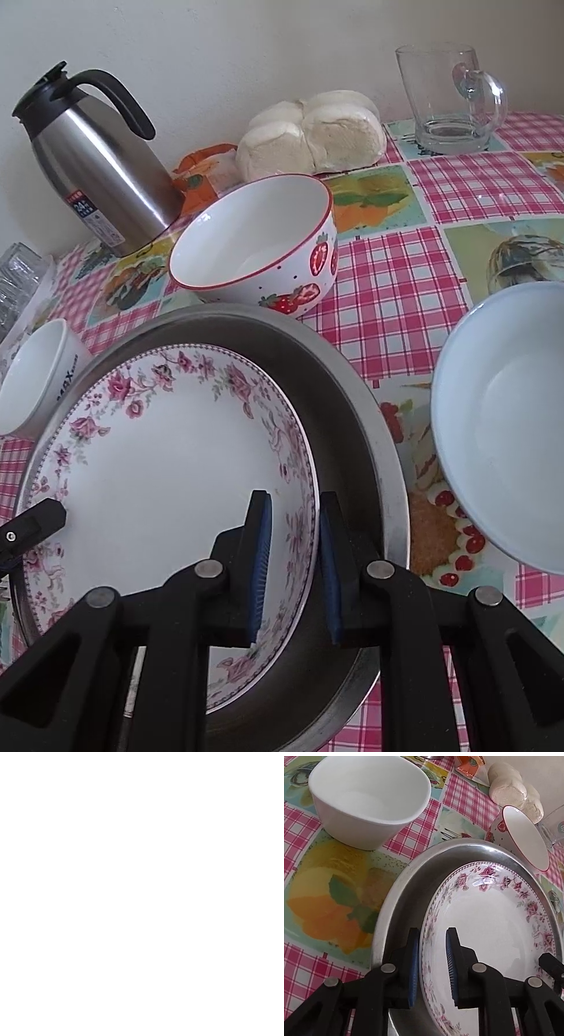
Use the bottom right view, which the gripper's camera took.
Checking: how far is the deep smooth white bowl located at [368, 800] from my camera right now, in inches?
7.7 inches
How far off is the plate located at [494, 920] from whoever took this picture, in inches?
7.1 inches
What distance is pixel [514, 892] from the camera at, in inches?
7.5 inches
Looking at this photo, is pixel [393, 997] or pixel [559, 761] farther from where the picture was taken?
pixel [559, 761]
